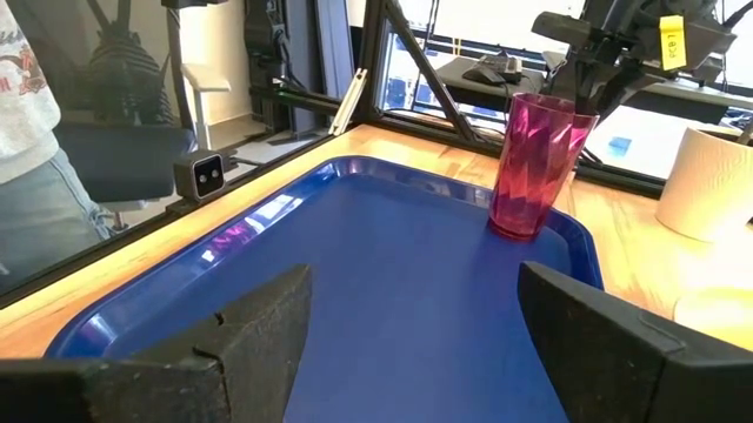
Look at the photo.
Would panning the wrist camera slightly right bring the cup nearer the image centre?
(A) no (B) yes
B

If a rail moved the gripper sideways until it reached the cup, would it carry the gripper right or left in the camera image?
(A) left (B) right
B

